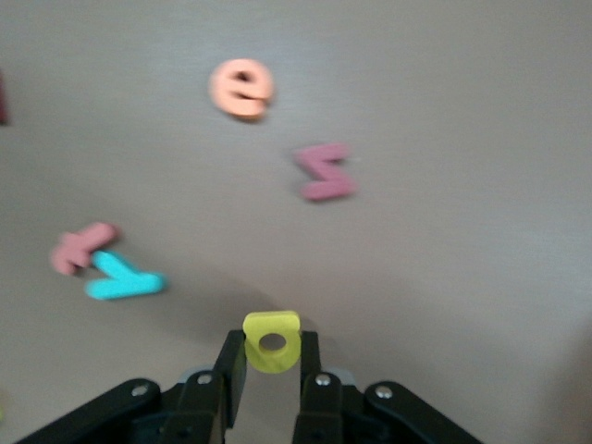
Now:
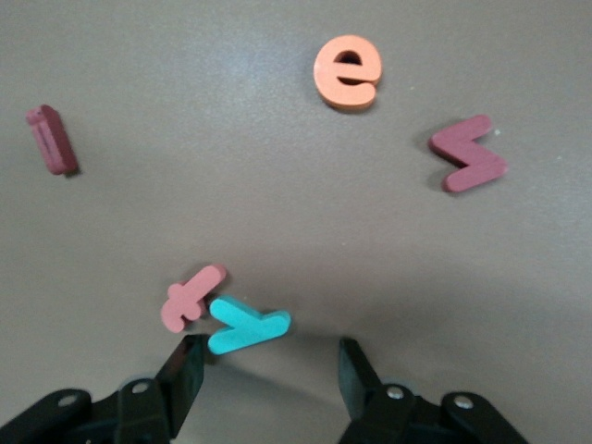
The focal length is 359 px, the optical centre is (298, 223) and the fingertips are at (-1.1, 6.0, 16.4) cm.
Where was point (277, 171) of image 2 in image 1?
[175, 157]
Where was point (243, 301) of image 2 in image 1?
[125, 258]
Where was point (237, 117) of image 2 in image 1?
[149, 106]
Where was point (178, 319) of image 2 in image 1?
[65, 262]
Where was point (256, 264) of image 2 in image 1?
[143, 229]
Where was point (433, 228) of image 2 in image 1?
[290, 224]
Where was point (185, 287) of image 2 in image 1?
[76, 236]
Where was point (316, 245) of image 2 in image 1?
[196, 223]
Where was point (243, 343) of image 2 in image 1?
[117, 293]
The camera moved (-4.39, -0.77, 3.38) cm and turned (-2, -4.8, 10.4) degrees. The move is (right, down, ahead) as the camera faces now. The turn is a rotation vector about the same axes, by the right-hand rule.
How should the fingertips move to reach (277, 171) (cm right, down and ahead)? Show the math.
Match in image 1: (175, 157)
Lens distortion: small
With the camera's turn undone = (175, 157) rotated by (2, 4.8, -10.4) degrees = (196, 166)
Parallax in x = 196 - 277 = -81 px
Pixels from centre = 196 - 298 = -102 px
Depth = (focal length * move right - pixels from centre * move ahead) / parallax = (359 * (-4.39) - (-102) * 3.38) / (-81) = (-1576.01 - (-344.76)) / (-81) = -1231.25 / (-81) = 15.2 cm
Right of the camera = (x - centre x) * depth / focal length = (277 - 298) * 15.2 / 359 = -0.9 cm
Down from the camera = (y - centre y) * depth / focal length = (171 - 223) * 15.2 / 359 = -2.2 cm
From the fingertips = (right, down, depth) - fingertips = (-0.9, -2.2, 15.2) - (-1.1, 6.0, 16.4) = (0.2, -8.2, -1.2) cm
Between the fingers? no
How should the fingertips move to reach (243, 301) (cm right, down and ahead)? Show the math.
Match in image 1: (125, 258)
Lens distortion: small
With the camera's turn undone = (125, 258) rotated by (2, 4.8, -10.4) degrees = (169, 271)
Parallax in x = 169 - 243 = -74 px
Pixels from centre = 169 - 298 = -129 px
Depth = (focal length * move right - pixels from centre * move ahead) / parallax = (359 * (-4.39) - (-129) * 3.38) / (-74) = (-1576.01 - (-436.02)) / (-74) = -1139.99 / (-74) = 15.4 cm
Right of the camera = (x - centre x) * depth / focal length = (243 - 298) * 15.4 / 359 = -2.4 cm
Down from the camera = (y - centre y) * depth / focal length = (301 - 223) * 15.4 / 359 = 3.3 cm
From the fingertips = (right, down, depth) - fingertips = (-2.4, 3.3, 15.4) - (-1.1, 6.0, 16.4) = (-1.3, -2.7, -1.0) cm
Between the fingers? no
